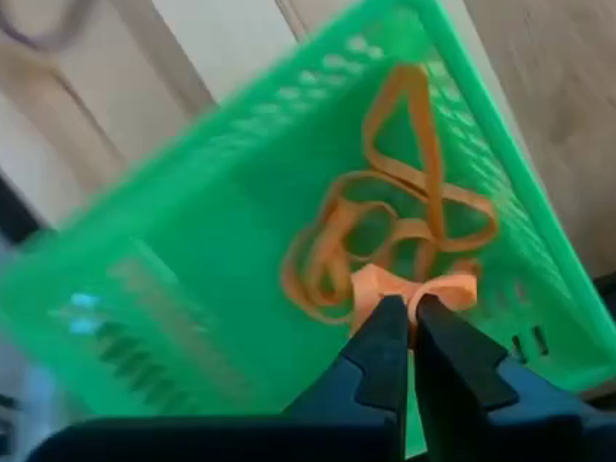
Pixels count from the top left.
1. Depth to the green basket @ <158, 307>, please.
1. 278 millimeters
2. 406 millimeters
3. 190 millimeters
3
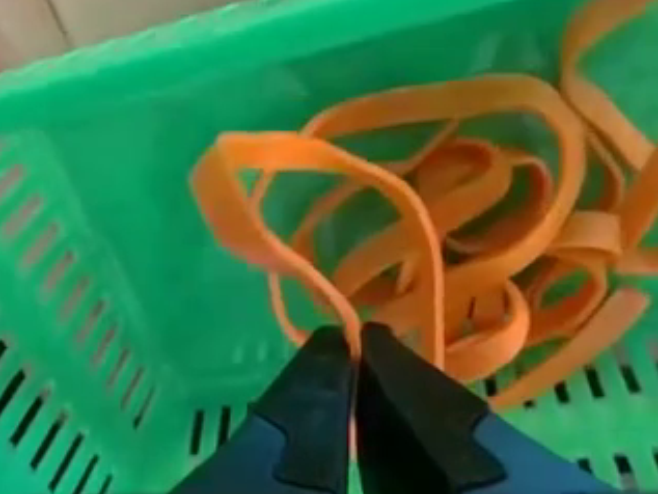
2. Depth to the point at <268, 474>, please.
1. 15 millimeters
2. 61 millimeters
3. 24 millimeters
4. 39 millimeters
2
